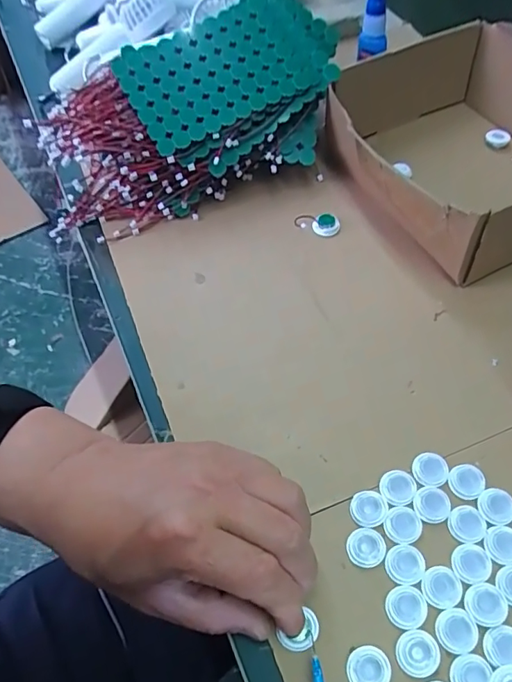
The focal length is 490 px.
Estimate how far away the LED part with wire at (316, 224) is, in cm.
41.1
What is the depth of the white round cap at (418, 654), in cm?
25.9
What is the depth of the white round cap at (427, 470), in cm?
30.9
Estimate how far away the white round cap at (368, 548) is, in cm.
28.7
